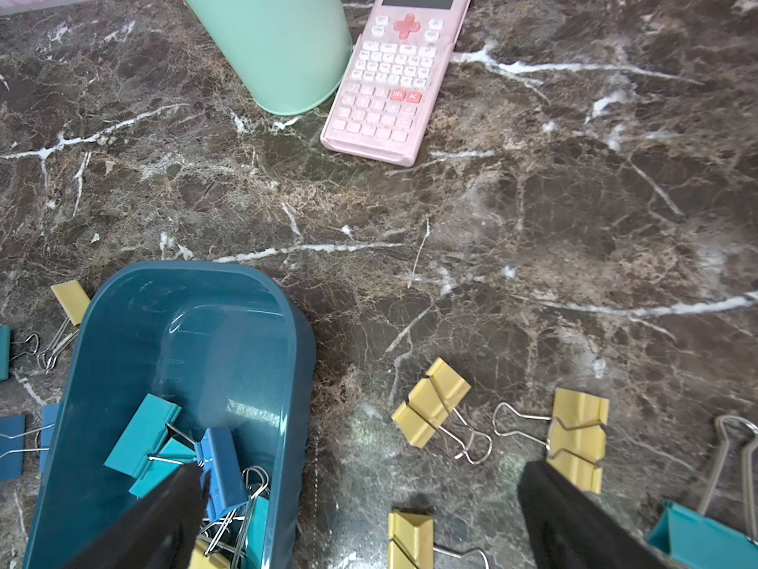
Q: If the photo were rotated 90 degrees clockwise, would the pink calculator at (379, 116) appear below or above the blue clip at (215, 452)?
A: below
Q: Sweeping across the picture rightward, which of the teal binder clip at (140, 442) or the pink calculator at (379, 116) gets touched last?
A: the pink calculator
